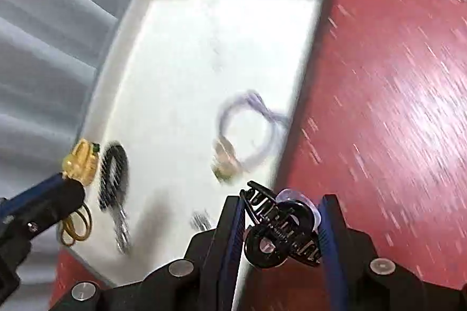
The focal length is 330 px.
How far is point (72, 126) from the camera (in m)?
0.483
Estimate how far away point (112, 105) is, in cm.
30.9
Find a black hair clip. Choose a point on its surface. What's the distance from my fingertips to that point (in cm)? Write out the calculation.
Where the fingertips would meet: pixel (281, 214), depth ~ 12.9 cm
Black hair clip: pixel (283, 232), depth ~ 11.0 cm
Ahead = object depth - fingertip depth = 11.0 - 12.9 = -1.9 cm
Right of the fingertips ~ 0.1 cm
Down from the fingertips ~ 0.1 cm
Total distance = sqrt(ahead**2 + right**2 + down**2) = sqrt((-1.9)**2 + 0.1**2 + 0.1**2) = 1.9 cm
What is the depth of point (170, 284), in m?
0.067
